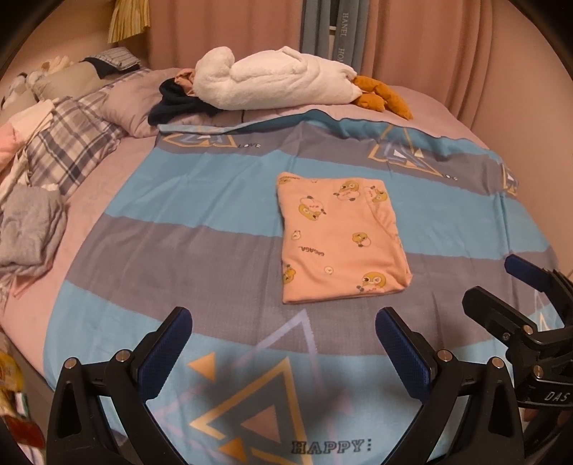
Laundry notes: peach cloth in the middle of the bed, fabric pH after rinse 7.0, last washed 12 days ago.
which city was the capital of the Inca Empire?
Cusco was the capital of the Inca Empire.

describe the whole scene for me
A bed with a striped, triangle-print cover is seen from above, with a peach cloth with cartoon faces laid out in the middle. Pillows and bunched fabric are on the left, and a large white plush item and an orange one sit at the far edge near the curtains. Black gripper parts show along the bottom and right.

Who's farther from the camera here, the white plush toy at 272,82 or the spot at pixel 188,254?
The white plush toy at 272,82.

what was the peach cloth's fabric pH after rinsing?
7.0

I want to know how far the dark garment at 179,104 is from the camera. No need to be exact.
Approx. 21 inches.

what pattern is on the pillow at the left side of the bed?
plaid / checked

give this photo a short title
Peach cloth laid out on a bed

